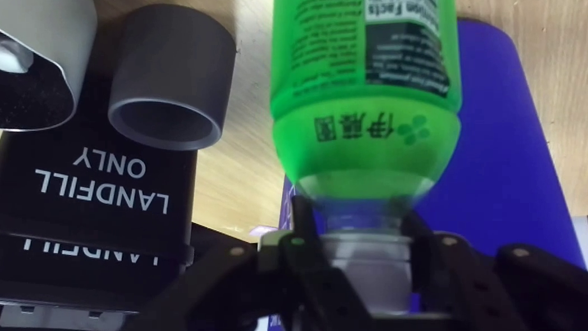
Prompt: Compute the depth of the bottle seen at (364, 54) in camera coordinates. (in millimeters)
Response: About 127 millimeters.

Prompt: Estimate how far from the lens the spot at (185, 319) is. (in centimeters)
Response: Roughly 9.0 centimeters.

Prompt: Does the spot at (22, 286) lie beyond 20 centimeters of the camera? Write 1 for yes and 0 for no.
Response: 1

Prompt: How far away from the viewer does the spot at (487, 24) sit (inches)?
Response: It's roughly 11.8 inches from the lens.

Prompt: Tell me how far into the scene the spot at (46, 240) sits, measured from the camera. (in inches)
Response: Roughly 12.2 inches.

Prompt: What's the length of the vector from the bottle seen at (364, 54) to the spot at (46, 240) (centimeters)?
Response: Straight line: 29.5 centimeters.

